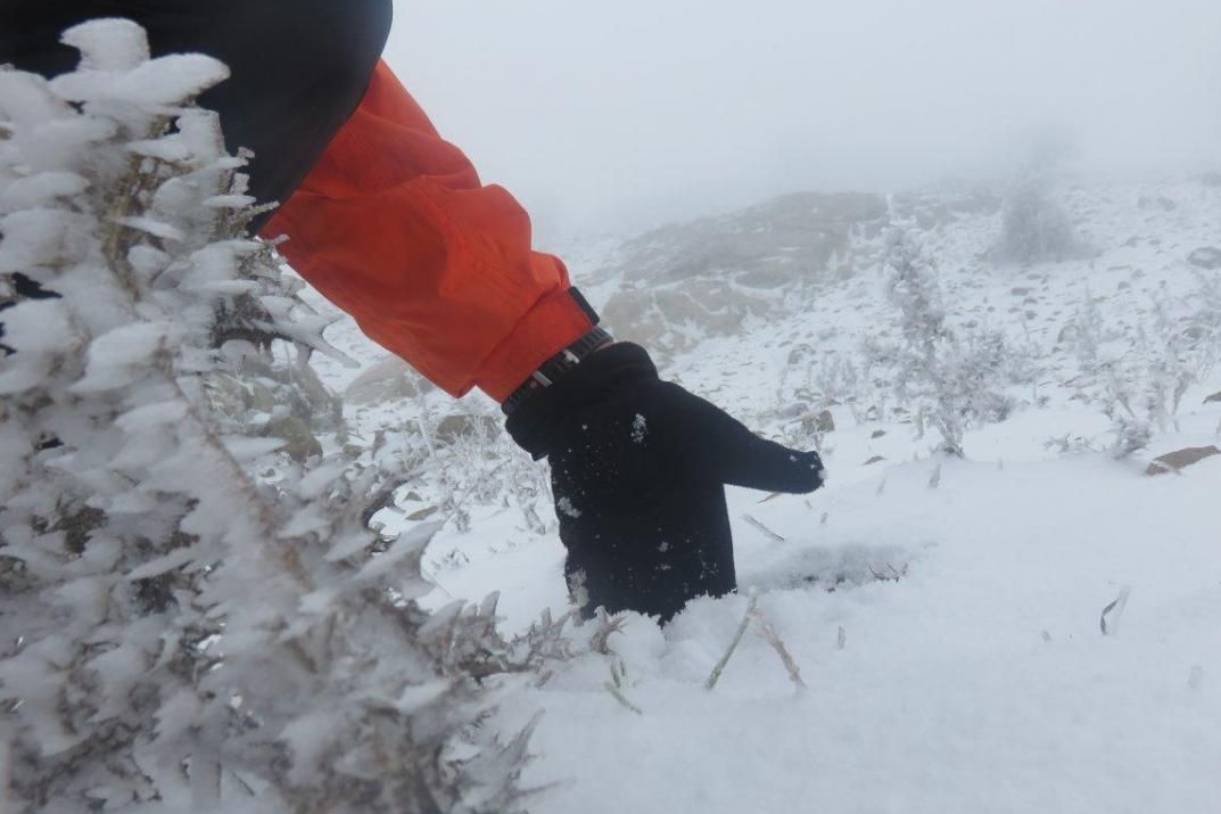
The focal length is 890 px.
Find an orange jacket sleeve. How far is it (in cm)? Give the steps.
Pixel: (428, 249)
Endpoints: (329, 144), (537, 364)
Span in the image = √((537 − 329)² + (364 − 144)²) = 303 px
True span ≈ 23.1 cm
Depth = focal length × true span ÷ span in the image = 890 × 23.1 ÷ 303 = 67.9 cm
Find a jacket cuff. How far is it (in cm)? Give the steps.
Pixel: (534, 342)
Endpoints: (483, 389), (582, 299)
Span in the image = √((582 − 483)² + (389 − 299)²) = 134 px
True span ≈ 10.5 cm
Depth = focal length × true span ÷ span in the image = 890 × 10.5 ÷ 134 = 69.7 cm
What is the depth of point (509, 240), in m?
0.689
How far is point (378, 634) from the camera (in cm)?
25.7
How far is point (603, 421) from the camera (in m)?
0.672
